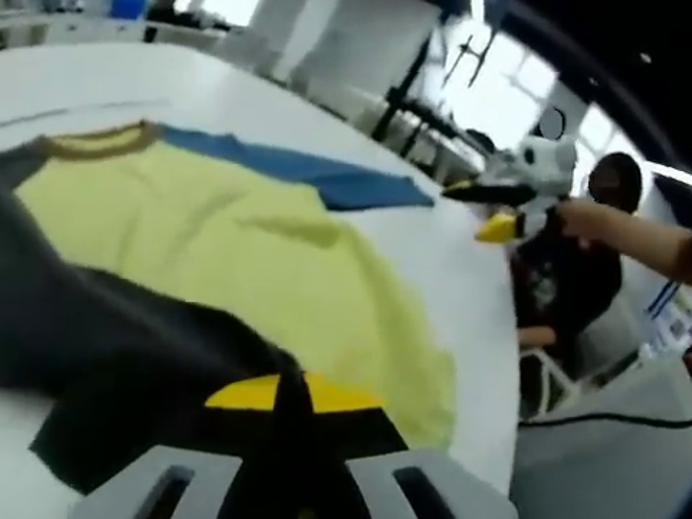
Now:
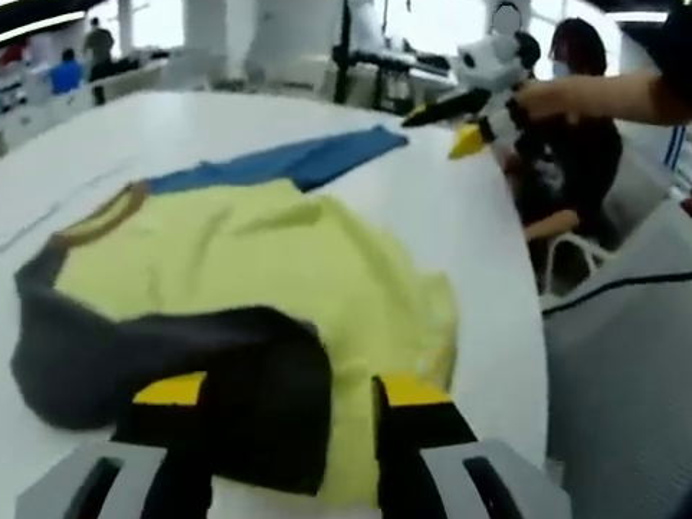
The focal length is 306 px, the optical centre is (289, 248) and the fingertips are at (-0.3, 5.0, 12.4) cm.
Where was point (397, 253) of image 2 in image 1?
[417, 316]
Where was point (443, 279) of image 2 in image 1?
[450, 360]
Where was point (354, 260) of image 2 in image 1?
[364, 306]
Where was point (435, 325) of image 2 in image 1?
[437, 411]
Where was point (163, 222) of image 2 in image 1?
[164, 175]
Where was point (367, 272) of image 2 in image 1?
[375, 324]
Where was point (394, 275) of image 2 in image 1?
[408, 339]
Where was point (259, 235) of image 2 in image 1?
[265, 235]
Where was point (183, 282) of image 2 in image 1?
[159, 250]
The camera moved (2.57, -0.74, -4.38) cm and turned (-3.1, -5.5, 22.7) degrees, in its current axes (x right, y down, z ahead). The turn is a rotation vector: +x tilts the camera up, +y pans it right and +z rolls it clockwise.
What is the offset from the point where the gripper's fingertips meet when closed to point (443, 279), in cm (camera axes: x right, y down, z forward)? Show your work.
In image 1: (450, 360)
Lens distortion: too large to triangulate
Depth by eye ≈ 20.6 cm
Right of the camera ≈ 11.4 cm
Down from the camera ≈ 2.3 cm
Offset = (right, down, depth) − fingertips = (11.4, 2.3, 20.6) − (-0.3, 5.0, 12.4) = (11.7, -2.7, 8.2) cm
Between the fingers? no
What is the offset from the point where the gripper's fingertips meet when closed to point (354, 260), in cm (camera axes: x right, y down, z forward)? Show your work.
In image 1: (364, 306)
Lens distortion: small
With the camera's turn undone = (364, 306) rotated by (3.1, 5.5, -22.7) degrees = (409, 251)
Shift in x = 409 − 354 = 55 px
Pixels from centre = 409 − 289 = 120 px
Depth = (focal length × move right − pixels from centre × move ahead) ÷ shift = (306 × 2.57 − 120 × (-4.38)) ÷ 55 = (786.42 − (-525.6)) ÷ 55 = 1312.02 ÷ 55 = 23.9 cm
Right of the camera = (x − centre x) × depth ÷ focal length = (354 − 289) × 23.9 ÷ 306 = 5.1 cm
Down from the camera = (y − centre y) × depth ÷ focal length = (260 − 248) × 23.9 ÷ 306 = 0.9 cm
Offset = (right, down, depth) − fingertips = (5.1, 0.9, 23.9) − (-0.3, 5.0, 12.4) = (5.4, -4.1, 11.5) cm
Between the fingers? no
